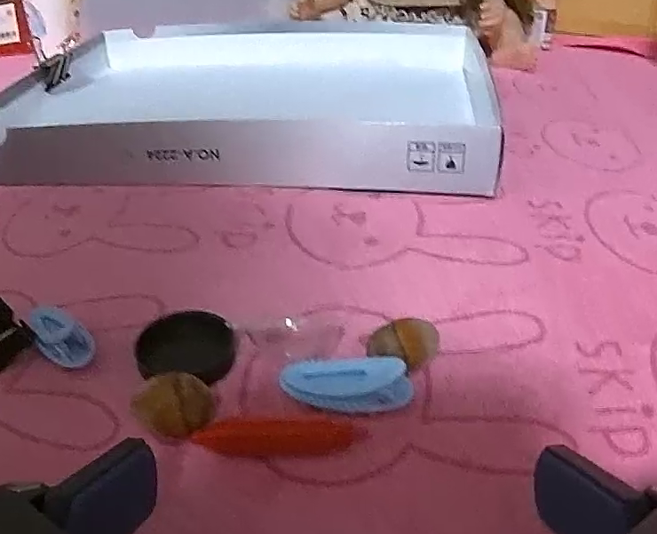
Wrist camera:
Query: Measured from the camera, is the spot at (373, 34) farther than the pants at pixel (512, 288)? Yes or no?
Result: No pants in view, so I can't say.
